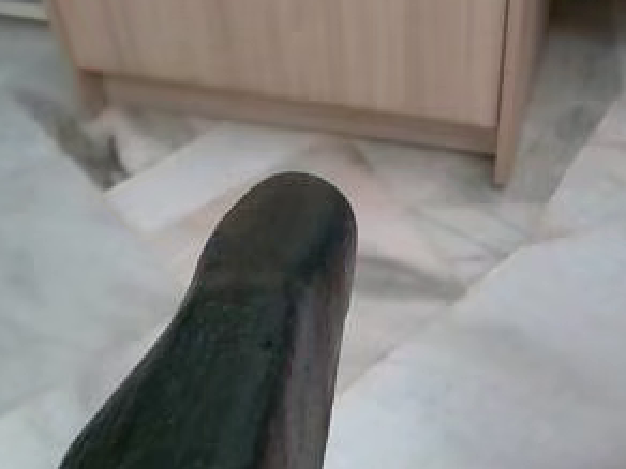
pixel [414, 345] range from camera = 891 mm
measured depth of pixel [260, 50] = 1028 mm
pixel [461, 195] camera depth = 1045 mm
